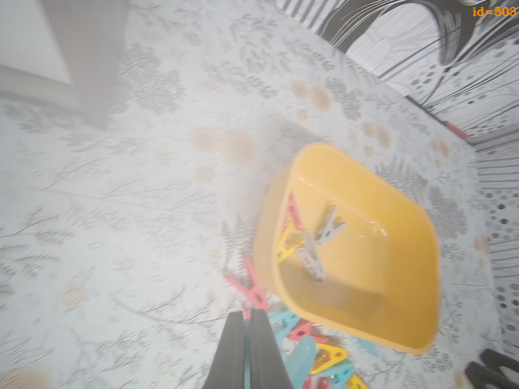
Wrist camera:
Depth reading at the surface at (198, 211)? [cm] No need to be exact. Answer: about 22 cm
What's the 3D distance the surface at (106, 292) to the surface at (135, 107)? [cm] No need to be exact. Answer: about 16 cm
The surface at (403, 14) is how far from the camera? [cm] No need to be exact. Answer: about 36 cm
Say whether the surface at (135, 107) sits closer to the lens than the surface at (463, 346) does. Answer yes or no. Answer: yes
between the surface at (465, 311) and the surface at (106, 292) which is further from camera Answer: the surface at (465, 311)
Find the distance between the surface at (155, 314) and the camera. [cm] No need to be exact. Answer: about 18 cm
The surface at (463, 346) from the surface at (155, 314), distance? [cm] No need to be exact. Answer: about 51 cm
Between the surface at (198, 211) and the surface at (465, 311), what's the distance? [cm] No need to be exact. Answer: about 51 cm
